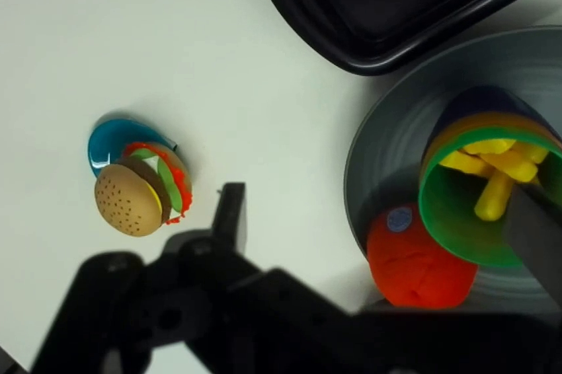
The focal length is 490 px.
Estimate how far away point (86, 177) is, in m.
0.499
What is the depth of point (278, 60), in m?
0.380
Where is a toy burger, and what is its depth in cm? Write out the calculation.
Pixel: (128, 198)
Edge pixels: (97, 205), (186, 169)
Apparent span = sqrt((186 - 97)^2 + (205 - 169)^2) = 96 px
Physical span: about 7.9 cm
Distance from the camera = focal length * physical span / apparent span = 490 * 7.9 / 96 = 40.3 cm
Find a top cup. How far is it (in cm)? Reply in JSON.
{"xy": [461, 232], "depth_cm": 27.3}
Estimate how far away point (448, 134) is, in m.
0.266
